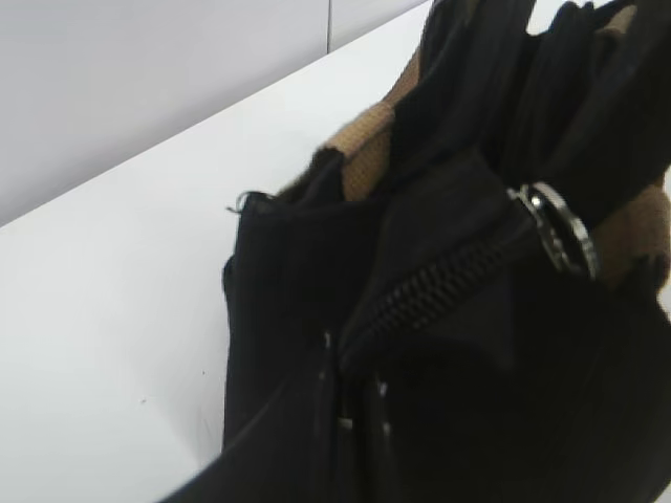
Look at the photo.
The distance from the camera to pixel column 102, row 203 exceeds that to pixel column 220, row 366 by 9.1 cm.
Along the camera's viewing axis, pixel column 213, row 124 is 45.4 cm out.
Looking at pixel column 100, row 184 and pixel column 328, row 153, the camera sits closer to pixel column 328, row 153.
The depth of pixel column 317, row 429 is 7.9 cm.
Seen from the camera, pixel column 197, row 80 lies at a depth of 44.9 cm.
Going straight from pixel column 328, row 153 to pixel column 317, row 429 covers 8.5 cm.
